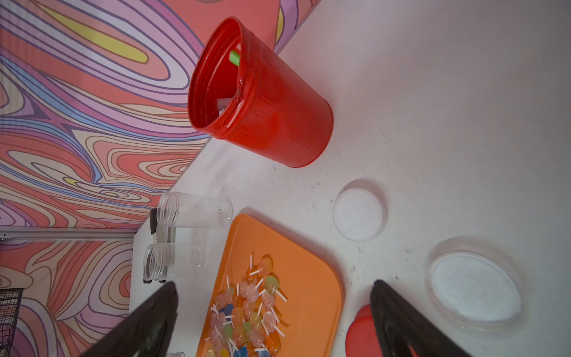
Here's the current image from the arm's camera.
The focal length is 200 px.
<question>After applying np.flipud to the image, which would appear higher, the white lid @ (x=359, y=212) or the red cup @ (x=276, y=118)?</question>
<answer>The white lid</answer>
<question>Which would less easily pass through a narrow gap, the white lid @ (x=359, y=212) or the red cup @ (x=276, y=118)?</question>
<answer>The red cup</answer>
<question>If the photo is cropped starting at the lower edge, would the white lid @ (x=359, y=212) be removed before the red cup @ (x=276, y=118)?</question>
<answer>Yes</answer>
